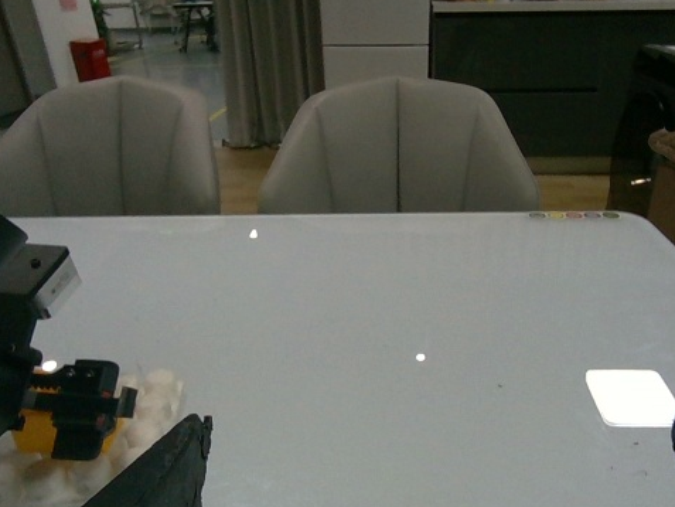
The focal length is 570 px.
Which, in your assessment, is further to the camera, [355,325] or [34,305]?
[355,325]

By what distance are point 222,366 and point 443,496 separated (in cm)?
25.5

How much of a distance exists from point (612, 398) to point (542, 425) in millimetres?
79

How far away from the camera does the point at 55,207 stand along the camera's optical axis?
41.07 inches

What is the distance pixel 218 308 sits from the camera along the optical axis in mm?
657

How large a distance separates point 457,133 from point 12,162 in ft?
2.539

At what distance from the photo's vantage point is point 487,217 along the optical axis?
2.879 feet

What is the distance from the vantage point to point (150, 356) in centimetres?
57.3

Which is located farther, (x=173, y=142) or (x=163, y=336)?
(x=173, y=142)

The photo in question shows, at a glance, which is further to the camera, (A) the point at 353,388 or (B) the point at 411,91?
(B) the point at 411,91

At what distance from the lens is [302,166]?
960 millimetres

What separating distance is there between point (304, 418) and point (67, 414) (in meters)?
0.193

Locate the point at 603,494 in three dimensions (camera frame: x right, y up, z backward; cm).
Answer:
(19.4, -17.6, -38.8)

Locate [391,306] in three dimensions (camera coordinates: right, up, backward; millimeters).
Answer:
(62, -62, -646)

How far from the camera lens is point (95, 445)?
0.365 metres

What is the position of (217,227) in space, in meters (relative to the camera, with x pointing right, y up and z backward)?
(-0.184, 0.039, -0.884)

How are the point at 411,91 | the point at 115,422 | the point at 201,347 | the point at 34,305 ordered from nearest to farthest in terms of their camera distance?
the point at 34,305 < the point at 115,422 < the point at 201,347 < the point at 411,91

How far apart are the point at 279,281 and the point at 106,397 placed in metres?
0.367

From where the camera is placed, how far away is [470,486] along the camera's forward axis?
0.403 m

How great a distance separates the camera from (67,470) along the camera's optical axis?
15.39 inches

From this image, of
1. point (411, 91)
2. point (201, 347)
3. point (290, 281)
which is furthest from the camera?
point (411, 91)

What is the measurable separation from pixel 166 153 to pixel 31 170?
242 mm

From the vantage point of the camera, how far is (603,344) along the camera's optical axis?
55.8 centimetres
